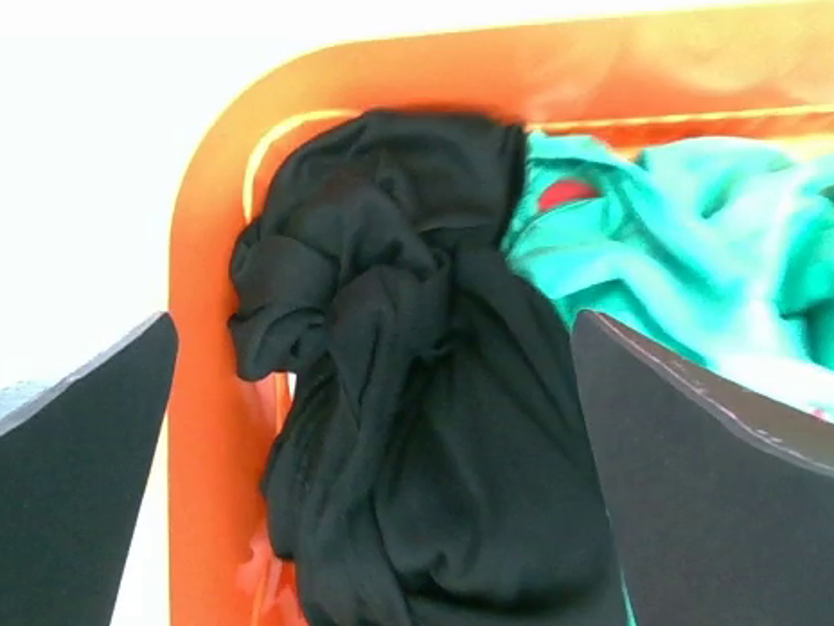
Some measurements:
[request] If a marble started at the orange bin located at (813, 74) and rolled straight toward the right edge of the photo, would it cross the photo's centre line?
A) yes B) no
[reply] B
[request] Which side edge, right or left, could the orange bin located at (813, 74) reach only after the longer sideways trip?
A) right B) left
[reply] B
